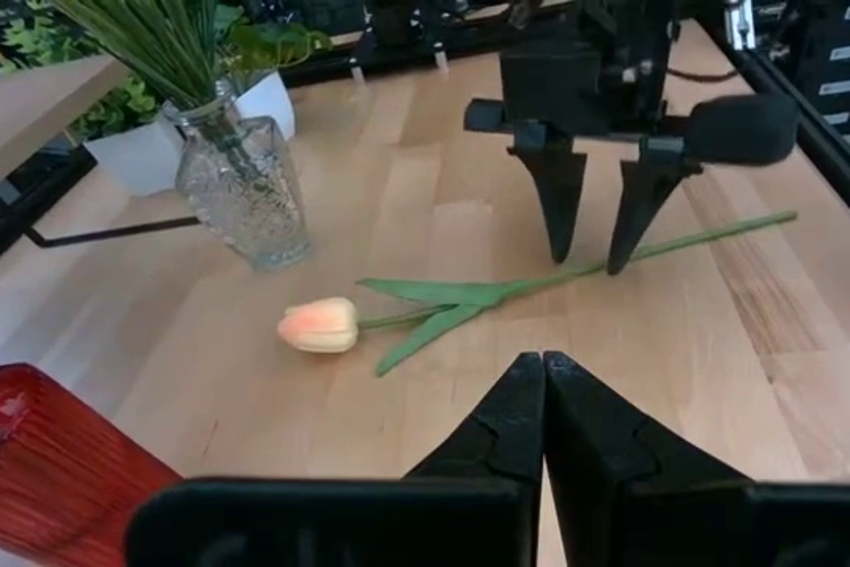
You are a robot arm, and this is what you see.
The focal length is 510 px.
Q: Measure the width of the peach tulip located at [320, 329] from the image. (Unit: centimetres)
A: 3.0
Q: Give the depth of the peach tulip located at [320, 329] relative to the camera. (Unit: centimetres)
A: 30.3
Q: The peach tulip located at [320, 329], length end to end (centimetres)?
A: 4.6
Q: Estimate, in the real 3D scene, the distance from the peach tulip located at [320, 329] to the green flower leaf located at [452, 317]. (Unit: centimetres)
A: 8.0
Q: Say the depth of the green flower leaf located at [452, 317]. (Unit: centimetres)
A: 32.2
